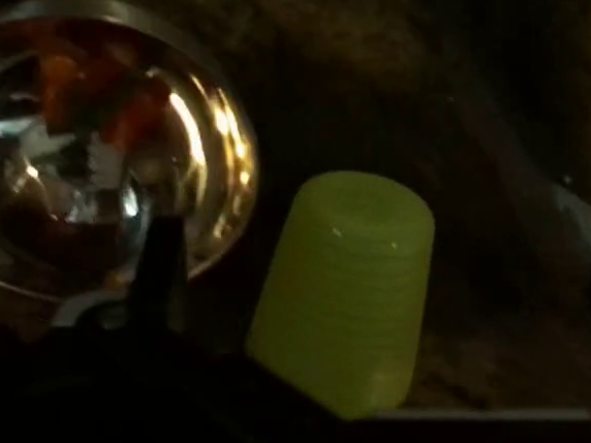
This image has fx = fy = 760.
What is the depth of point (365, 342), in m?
0.297
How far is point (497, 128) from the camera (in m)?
0.322
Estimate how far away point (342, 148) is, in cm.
32.6
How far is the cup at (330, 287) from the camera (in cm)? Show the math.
Physical size ≈ 6.5 cm
Endpoints: (269, 270), (423, 314)
Size in the image = √((423 - 269)² + (314 - 270)²) = 160 px
Distance from the camera = focal length · physical size / size in the image = 760 · 6.5 / 160 = 30.9 cm
